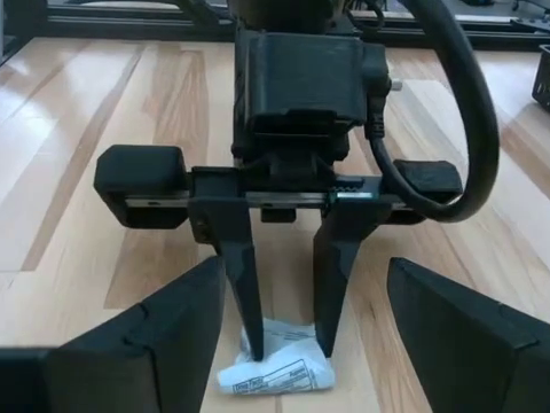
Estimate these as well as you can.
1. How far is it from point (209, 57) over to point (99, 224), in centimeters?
Just about 29.2 centimeters.
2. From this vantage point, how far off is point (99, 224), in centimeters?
It's roughly 23.9 centimeters from the lens.
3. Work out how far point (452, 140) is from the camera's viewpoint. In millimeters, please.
It's 335 millimeters away.
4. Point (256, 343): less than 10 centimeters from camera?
no
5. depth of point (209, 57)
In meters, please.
It's 0.456 meters away.
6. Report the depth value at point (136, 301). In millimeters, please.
Looks like 198 millimeters.
